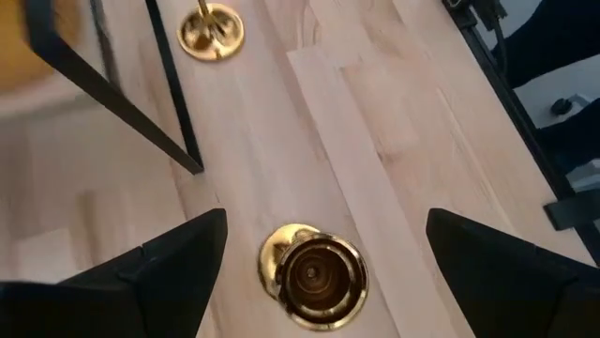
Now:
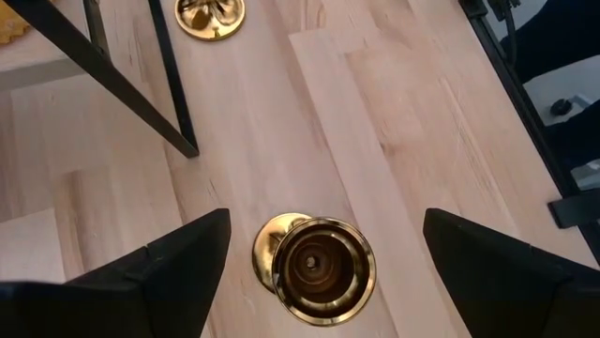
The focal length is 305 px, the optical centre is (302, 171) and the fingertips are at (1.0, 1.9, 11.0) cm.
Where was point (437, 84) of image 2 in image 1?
[431, 94]
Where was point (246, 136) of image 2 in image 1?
[248, 151]
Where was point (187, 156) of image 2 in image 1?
[192, 172]
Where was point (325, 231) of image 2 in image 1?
[322, 244]
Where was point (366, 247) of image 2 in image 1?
[358, 259]
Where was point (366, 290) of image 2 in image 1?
[360, 298]
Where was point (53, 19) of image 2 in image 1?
[74, 63]
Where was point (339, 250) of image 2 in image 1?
[336, 261]
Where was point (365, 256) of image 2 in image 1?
[358, 267]
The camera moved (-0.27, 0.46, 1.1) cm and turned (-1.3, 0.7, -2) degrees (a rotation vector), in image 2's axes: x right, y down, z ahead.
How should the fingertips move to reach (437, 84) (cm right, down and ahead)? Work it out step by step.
In image 1: (431, 94)
Lens distortion: small
With the camera's turn undone = (431, 94) rotated by (1.3, -0.7, 2) degrees = (430, 92)
Parallax in y = 92 - 84 = 8 px, too small to triangulate
Depth by eye: about 31.2 cm
Right of the camera = (x - centre x) * depth / focal length = (437 - 302) * 31.2 / 305 = 13.8 cm
Down from the camera = (y - centre y) * depth / focal length = (84 - 171) * 31.2 / 305 = -8.9 cm
From the fingertips = (right, down, depth) - fingertips = (13.8, -8.9, 31.2) - (1.0, 1.9, 11.0) = (12.8, -10.8, 20.2) cm
Between the fingers? no
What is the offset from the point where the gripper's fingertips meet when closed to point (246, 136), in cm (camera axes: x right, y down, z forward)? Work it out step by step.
In image 1: (248, 151)
Lens distortion: small
With the camera's turn undone = (248, 151) rotated by (1.3, -0.7, 2) degrees = (245, 142)
Parallax in y = 142 - 136 = 6 px, too small to triangulate
Depth by eye: about 27.6 cm
Right of the camera = (x - centre x) * depth / focal length = (246 - 302) * 27.6 / 305 = -5.1 cm
Down from the camera = (y - centre y) * depth / focal length = (136 - 171) * 27.6 / 305 = -3.2 cm
From the fingertips = (right, down, depth) - fingertips = (-5.1, -3.2, 27.6) - (1.0, 1.9, 11.0) = (-6.1, -5.1, 16.6) cm
Between the fingers? no
